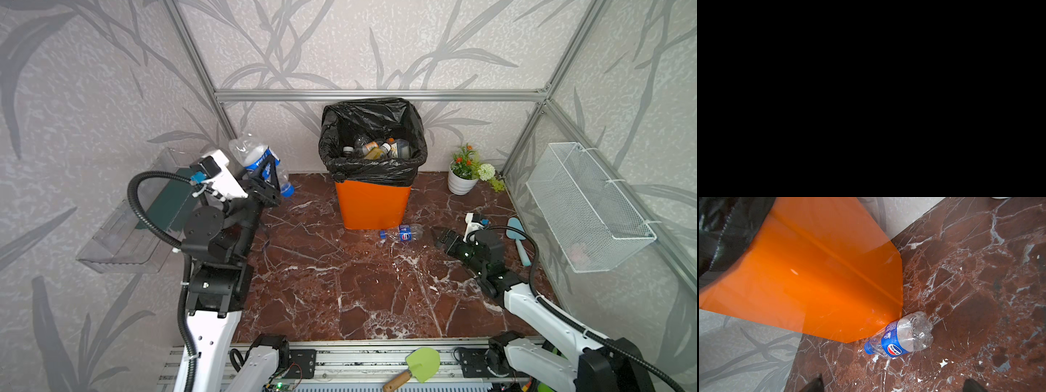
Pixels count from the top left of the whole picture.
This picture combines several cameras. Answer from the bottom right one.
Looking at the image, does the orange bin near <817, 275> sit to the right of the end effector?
no
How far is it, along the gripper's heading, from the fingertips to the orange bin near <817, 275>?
Approximately 12.3 cm.
